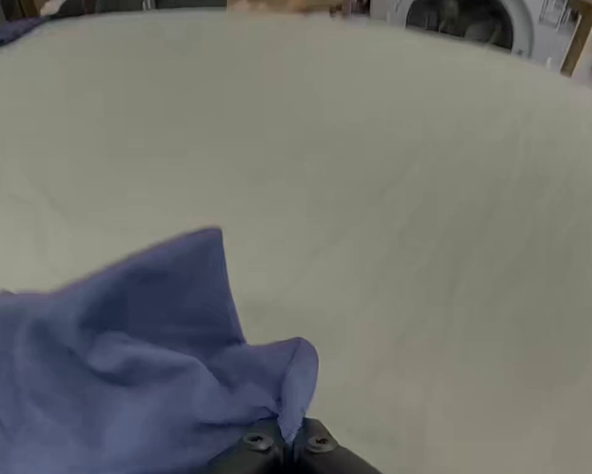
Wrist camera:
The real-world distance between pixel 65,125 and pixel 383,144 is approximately 0.318 m.
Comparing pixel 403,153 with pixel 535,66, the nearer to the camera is pixel 403,153.
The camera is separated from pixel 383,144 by 0.286 m.
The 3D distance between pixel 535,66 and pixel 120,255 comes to 0.707 m.
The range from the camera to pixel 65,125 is 0.311 m.
